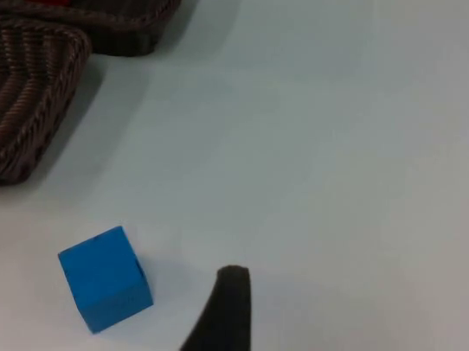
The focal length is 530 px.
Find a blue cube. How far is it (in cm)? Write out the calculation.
Position in the image: (106, 279)
Opposite edges: (88, 240), (123, 318)
Span in the image = sqrt((123 - 88)^2 + (318 - 240)^2) = 85 px
Physical span ≈ 6.4 cm
Depth = focal length * physical span / span in the image = 530 * 6.4 / 85 = 39.9 cm
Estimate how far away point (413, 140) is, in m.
0.51
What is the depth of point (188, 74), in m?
0.57
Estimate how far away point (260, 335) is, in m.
0.39
